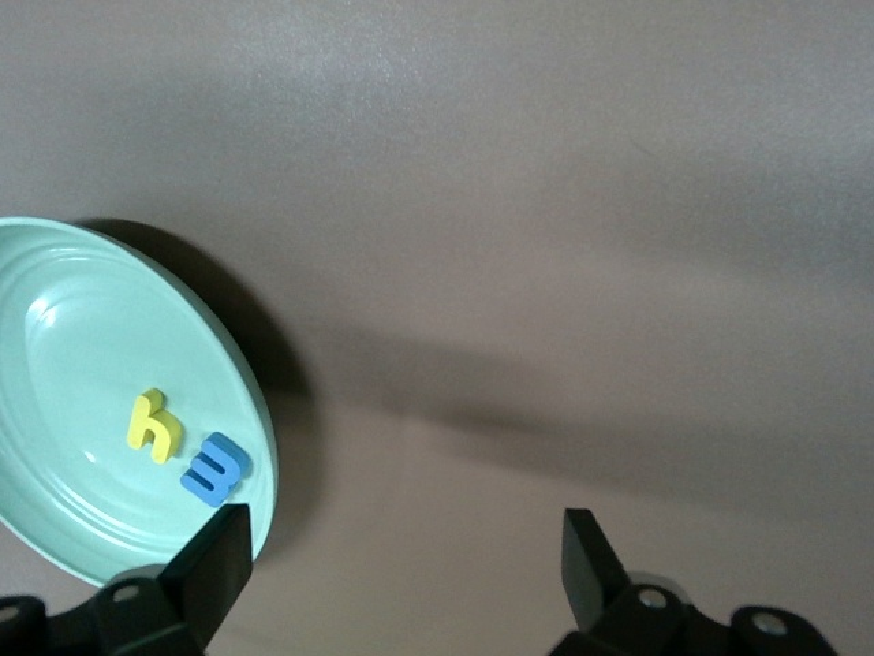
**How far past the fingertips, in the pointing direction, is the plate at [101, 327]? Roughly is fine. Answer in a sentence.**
In the pointing direction, the distance still to close between the jaws and the plate is 4 inches.

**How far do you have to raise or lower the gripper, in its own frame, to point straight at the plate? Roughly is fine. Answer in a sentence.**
Viewed through the wrist-mounted camera, the plate is displaced vertically from the gripper's boresight by 2 inches up.

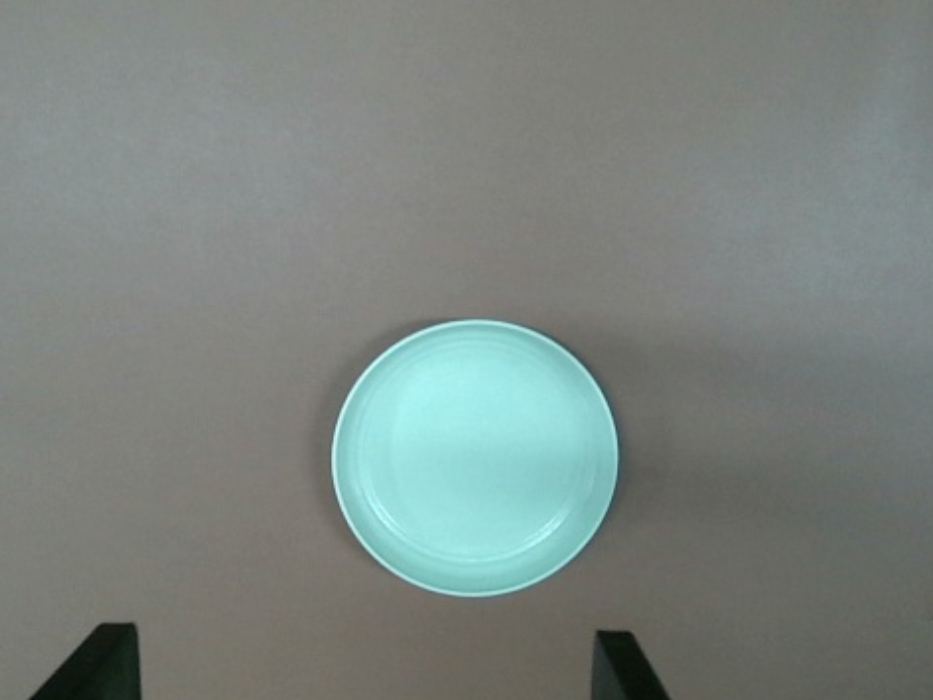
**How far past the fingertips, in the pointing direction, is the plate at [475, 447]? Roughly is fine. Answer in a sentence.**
In the pointing direction, the distance still to close between the jaws and the plate is 16 inches.

